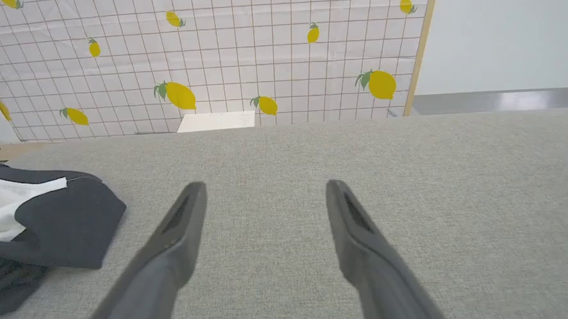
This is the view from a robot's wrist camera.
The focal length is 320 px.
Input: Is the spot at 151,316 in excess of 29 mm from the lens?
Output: Yes.
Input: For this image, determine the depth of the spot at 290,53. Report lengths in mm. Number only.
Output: 867
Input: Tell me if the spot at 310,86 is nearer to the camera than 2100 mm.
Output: Yes.
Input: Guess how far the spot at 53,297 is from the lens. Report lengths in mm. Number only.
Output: 220
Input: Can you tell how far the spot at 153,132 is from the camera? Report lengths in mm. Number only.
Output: 973
